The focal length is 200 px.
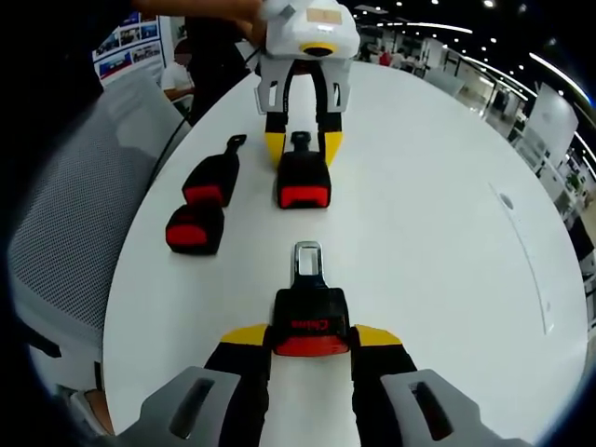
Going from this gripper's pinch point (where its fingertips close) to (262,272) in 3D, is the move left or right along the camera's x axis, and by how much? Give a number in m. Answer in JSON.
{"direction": "left", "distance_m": 0.040}

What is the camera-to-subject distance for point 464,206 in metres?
0.212

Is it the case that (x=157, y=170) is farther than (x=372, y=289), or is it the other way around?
(x=157, y=170)

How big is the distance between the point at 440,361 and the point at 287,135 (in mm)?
345

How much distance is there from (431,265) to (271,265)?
0.153 meters

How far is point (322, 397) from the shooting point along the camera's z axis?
105 mm

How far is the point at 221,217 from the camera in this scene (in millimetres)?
174

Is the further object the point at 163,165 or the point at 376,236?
the point at 163,165

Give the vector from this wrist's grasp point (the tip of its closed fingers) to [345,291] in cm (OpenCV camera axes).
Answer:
(2.8, -1.3, 2.8)

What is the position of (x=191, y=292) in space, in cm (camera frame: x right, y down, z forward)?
(-10.0, 5.4, 14.7)

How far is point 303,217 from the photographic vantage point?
0.636 feet

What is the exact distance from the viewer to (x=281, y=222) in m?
0.191

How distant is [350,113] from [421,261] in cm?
32.7

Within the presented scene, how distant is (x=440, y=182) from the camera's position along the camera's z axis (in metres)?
0.236

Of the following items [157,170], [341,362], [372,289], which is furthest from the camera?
[157,170]

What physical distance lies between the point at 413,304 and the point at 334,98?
0.220 m

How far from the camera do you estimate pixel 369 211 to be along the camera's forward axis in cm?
20.0

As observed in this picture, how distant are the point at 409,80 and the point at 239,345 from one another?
1.316m

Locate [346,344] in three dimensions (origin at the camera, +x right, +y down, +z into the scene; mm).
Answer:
(26, 70, 106)

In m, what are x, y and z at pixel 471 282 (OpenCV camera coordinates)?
(0.179, 0.055, 0.151)

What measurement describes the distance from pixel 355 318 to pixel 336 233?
80mm

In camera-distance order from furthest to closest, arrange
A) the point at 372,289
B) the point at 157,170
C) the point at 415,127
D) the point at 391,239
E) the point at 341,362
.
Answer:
the point at 415,127
the point at 157,170
the point at 391,239
the point at 372,289
the point at 341,362

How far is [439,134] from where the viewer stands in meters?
0.338

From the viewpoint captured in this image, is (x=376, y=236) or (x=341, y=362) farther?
(x=376, y=236)

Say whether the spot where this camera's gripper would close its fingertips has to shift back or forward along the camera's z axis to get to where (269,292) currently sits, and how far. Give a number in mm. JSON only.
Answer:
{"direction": "forward", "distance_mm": 26}

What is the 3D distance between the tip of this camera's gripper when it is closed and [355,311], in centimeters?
4.0

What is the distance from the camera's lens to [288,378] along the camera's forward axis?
0.374 feet
